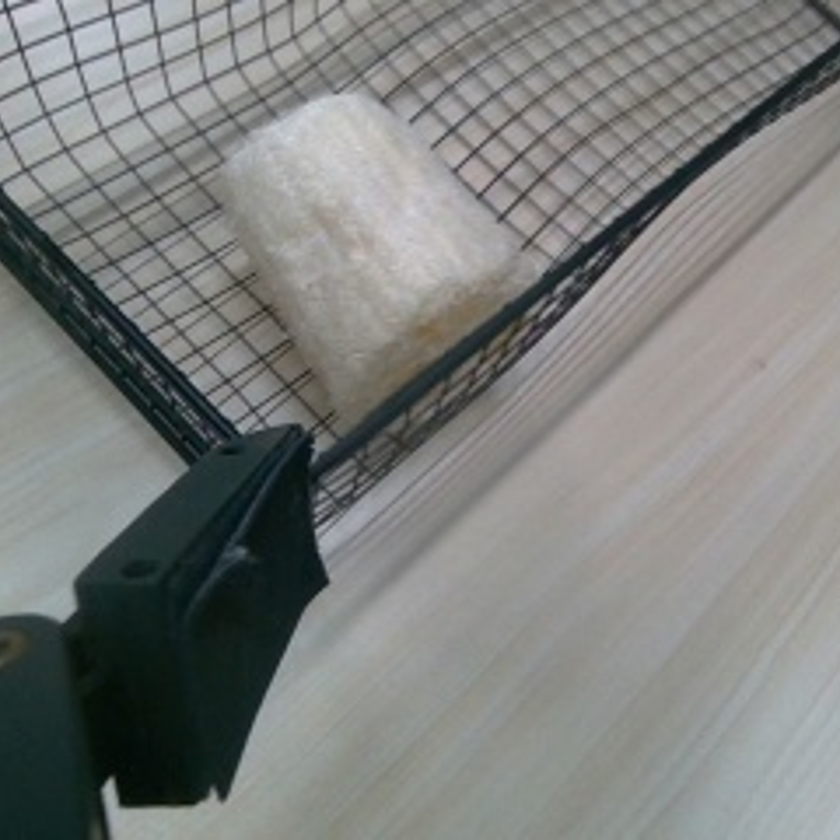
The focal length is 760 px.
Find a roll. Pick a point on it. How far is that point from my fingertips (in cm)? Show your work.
Where the fingertips would meet: at (580, 463), depth ~ 11.2 cm
Roll: at (365, 246), depth ~ 19.2 cm
Ahead = object depth - fingertip depth = 19.2 - 11.2 = 8.0 cm
Right of the fingertips ~ -4.7 cm
Down from the fingertips ~ -5.0 cm
Distance = sqrt(ahead**2 + right**2 + down**2) = sqrt(8.0**2 + (-4.7)**2 + (-5.0)**2) = 10.5 cm
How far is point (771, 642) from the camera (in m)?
0.243
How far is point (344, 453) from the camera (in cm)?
14.3
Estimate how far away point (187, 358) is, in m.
0.226
